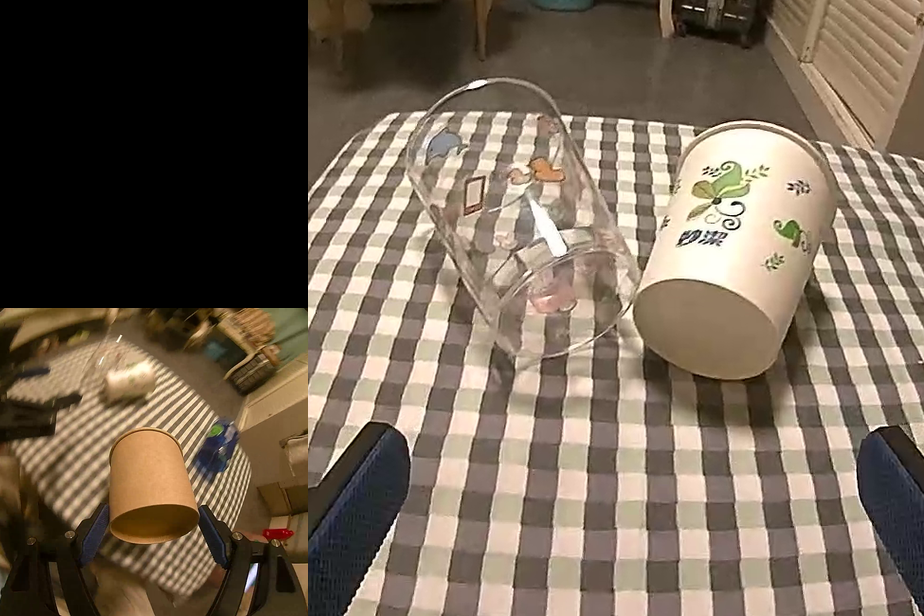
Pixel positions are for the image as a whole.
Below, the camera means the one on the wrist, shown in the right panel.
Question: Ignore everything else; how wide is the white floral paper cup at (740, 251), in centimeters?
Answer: 5.6 centimeters

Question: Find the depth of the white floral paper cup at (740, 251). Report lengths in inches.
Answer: 7.3 inches

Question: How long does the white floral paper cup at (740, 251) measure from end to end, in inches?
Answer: 4.0 inches

